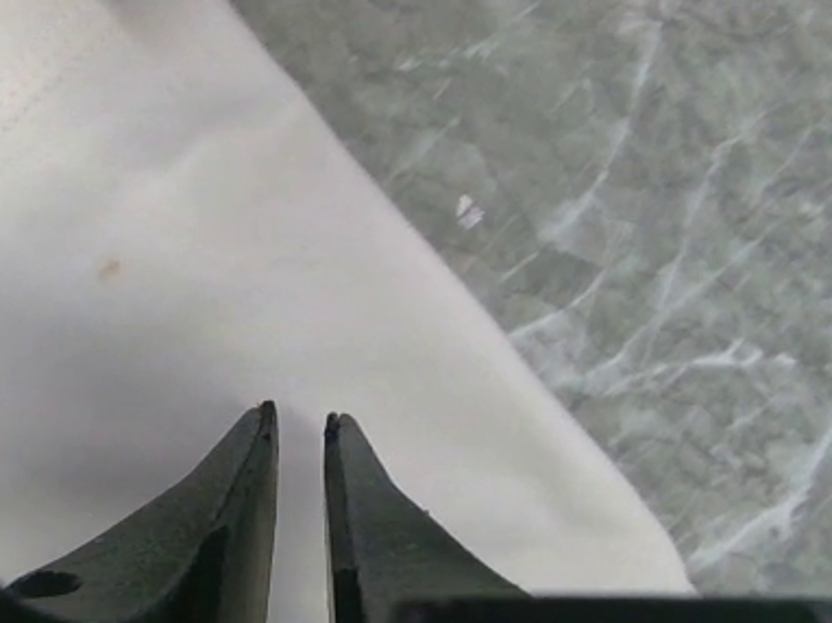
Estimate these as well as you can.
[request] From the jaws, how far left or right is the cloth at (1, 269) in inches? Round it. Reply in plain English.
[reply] Should be 2 inches left.
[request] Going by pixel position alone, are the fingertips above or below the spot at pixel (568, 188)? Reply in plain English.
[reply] In the photo, the fingertips are below the spot at pixel (568, 188).
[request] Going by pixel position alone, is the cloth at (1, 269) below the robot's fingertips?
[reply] No.
